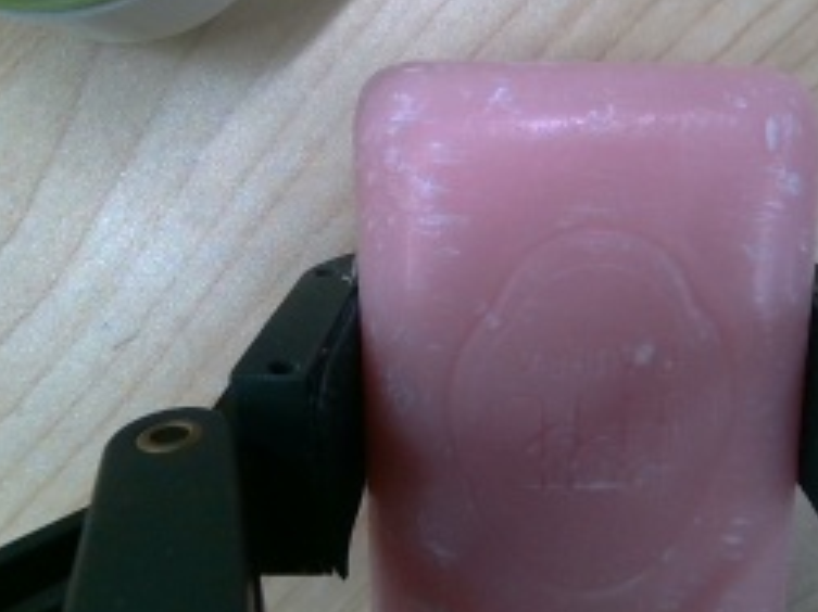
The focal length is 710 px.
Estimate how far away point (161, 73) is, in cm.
9.8
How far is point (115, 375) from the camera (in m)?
0.106
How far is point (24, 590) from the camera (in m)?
0.063
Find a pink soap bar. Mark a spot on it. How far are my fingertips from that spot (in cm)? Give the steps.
Where the fingertips would meet: at (559, 343), depth ≈ 11.4 cm
Pink soap bar: at (588, 193), depth ≈ 6.5 cm
Ahead = object depth − fingertip depth = 6.5 − 11.4 = -4.9 cm
Right of the fingertips ≈ -0.1 cm
Down from the fingertips ≈ -1.7 cm
Straight-line distance = √(ahead² + right² + down²) = √((-4.9)² + (-0.1)² + (-1.7)²) = 5.2 cm
